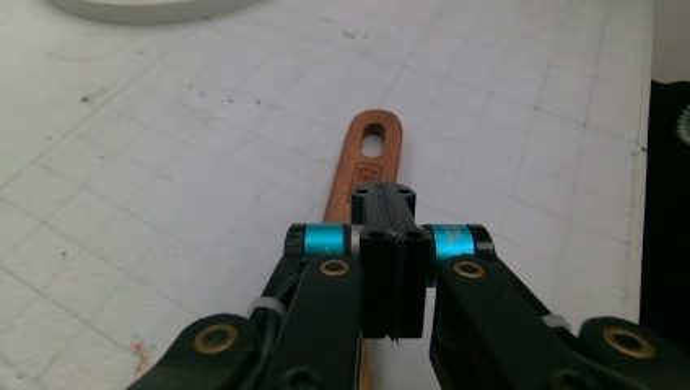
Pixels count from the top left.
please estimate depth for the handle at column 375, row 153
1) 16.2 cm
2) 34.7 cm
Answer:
1
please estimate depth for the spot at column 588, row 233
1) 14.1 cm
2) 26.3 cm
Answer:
1
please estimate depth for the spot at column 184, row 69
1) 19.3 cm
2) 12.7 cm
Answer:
1
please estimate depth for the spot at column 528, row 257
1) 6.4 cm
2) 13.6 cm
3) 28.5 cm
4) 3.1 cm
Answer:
2
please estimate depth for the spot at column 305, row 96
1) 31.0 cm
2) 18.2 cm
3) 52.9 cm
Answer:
2
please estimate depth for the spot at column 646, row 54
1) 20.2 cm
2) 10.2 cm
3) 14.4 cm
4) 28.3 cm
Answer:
1
